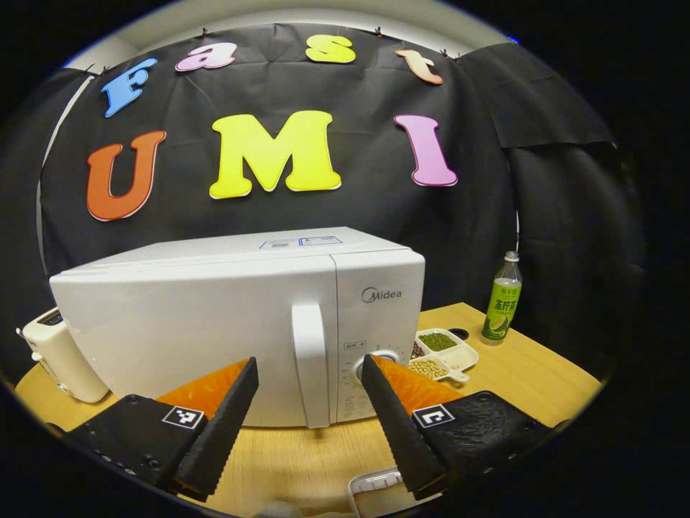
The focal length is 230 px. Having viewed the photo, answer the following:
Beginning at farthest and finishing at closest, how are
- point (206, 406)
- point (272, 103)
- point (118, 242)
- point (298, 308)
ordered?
point (272, 103) > point (118, 242) > point (298, 308) > point (206, 406)

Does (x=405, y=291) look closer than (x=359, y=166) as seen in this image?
Yes

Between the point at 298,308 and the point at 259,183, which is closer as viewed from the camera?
the point at 298,308

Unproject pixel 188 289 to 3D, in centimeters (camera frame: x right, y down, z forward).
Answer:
(-11.5, 2.6, 14.0)

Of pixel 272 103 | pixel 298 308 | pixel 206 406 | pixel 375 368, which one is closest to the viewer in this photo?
pixel 206 406

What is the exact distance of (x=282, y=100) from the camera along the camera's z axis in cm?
52.3

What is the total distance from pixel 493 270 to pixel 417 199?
1.485ft

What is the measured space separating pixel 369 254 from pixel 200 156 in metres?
0.596

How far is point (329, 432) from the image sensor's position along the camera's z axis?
21.8 centimetres

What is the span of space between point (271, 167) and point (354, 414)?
636 mm

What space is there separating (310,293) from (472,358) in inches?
14.24

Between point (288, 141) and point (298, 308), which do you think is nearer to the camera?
point (298, 308)

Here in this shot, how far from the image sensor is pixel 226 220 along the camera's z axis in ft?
1.763

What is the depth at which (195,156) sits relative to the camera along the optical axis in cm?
47.3

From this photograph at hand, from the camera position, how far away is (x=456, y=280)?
2.357 ft

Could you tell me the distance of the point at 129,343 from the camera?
0.132 metres

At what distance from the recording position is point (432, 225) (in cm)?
67.4

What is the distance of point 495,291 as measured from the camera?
0.373 meters

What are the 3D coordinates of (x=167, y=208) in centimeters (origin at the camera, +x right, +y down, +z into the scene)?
(-46.9, -16.0, 46.6)

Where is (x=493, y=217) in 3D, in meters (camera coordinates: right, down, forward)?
(0.559, -0.173, 0.716)

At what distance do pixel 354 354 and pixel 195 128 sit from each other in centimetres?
72.7

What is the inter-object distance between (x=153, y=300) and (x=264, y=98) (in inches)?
27.75

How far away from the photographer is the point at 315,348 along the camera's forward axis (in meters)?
0.149
